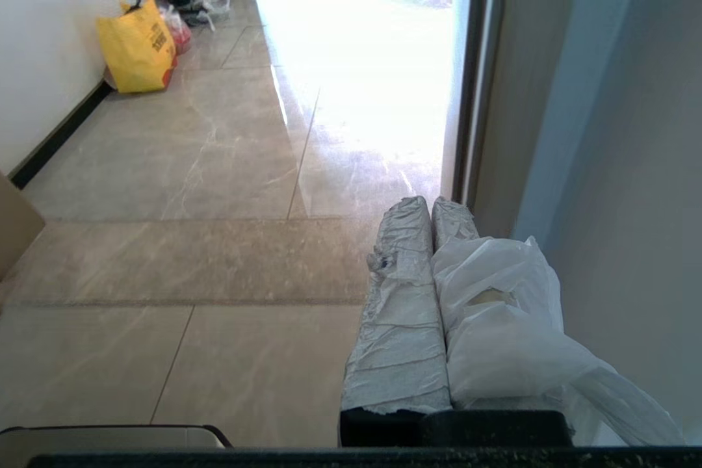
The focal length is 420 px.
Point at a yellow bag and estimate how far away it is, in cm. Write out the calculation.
Pixel: (135, 38)
Edges: (106, 62), (171, 38)
Apparent size = √((171 - 106)² + (62 - 38)²) = 69 px
Actual size ≈ 24.4 cm
Distance from the camera = focal length · actual size / apparent size = 420 · 24.4 / 69 = 148.5 cm
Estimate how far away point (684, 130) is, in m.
0.376
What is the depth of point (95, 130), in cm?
136.1
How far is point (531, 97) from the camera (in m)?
0.535
